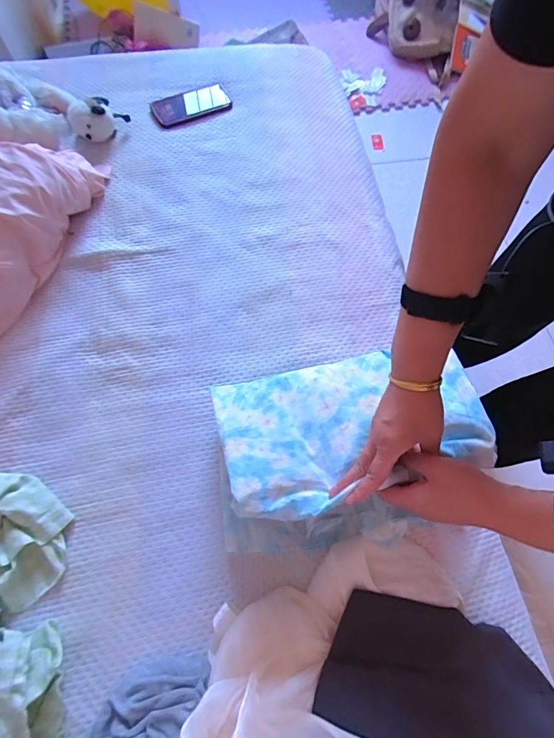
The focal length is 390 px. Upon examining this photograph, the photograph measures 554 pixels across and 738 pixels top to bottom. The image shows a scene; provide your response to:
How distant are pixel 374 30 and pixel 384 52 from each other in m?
0.131

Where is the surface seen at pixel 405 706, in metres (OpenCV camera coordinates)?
(0.141, 0.368, 0.437)

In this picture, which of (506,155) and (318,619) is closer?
(506,155)

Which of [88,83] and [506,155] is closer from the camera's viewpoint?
[506,155]

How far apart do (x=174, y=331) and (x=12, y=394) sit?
268 millimetres

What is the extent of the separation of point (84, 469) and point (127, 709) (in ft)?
0.974

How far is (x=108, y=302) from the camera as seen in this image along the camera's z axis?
27.56 inches

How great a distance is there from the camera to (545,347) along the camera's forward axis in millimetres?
761

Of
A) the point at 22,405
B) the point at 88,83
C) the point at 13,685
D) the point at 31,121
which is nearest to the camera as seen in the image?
the point at 13,685

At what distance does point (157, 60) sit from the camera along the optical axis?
0.972m

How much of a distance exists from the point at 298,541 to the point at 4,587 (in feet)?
1.258

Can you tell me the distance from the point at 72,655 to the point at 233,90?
1110 mm

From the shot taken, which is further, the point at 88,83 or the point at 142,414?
the point at 88,83

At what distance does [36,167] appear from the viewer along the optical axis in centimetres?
68.3

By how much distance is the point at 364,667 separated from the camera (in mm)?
461

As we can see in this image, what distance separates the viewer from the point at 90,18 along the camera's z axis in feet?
6.427

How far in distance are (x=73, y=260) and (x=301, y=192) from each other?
1.501ft

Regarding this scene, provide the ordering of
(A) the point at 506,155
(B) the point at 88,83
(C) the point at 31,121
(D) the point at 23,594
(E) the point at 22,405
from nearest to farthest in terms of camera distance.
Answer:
1. (A) the point at 506,155
2. (D) the point at 23,594
3. (E) the point at 22,405
4. (C) the point at 31,121
5. (B) the point at 88,83

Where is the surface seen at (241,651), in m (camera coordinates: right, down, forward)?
(-0.041, 0.335, 0.482)

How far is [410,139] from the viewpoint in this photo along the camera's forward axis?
1569 mm

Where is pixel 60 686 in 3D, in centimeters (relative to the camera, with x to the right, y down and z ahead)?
(-26.3, 38.8, 50.3)

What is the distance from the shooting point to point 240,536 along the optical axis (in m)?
0.536

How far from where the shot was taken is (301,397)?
0.539 meters
